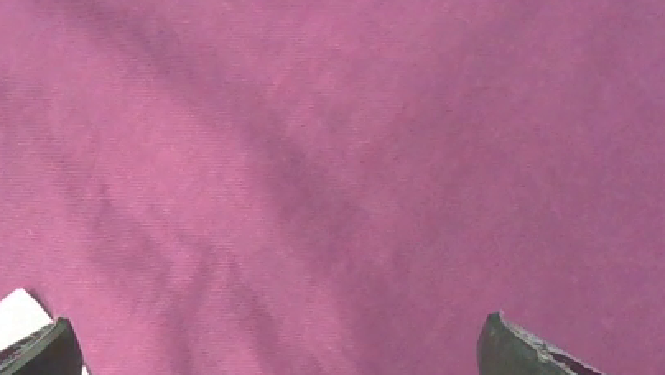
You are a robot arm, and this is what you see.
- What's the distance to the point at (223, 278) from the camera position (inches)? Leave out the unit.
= 10.1
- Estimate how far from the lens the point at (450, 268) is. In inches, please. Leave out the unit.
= 10.0
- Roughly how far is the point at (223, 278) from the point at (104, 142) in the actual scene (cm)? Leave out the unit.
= 6.9
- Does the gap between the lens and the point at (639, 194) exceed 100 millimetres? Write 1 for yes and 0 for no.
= 1
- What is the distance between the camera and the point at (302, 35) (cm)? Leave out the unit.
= 27.2
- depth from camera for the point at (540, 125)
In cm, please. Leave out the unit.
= 26.4
